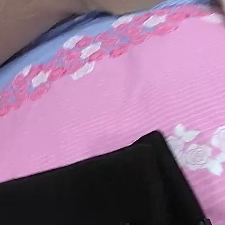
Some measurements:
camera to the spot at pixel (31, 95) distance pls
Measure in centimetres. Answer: 35.1 centimetres
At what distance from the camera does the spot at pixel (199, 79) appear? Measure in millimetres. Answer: 231 millimetres
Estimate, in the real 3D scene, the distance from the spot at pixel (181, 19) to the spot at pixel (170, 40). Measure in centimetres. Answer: 6.5 centimetres
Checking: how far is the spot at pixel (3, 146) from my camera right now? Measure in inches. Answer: 11.0 inches
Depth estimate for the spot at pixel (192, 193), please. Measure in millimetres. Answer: 147 millimetres
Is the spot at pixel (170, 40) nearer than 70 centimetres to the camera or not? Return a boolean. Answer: true
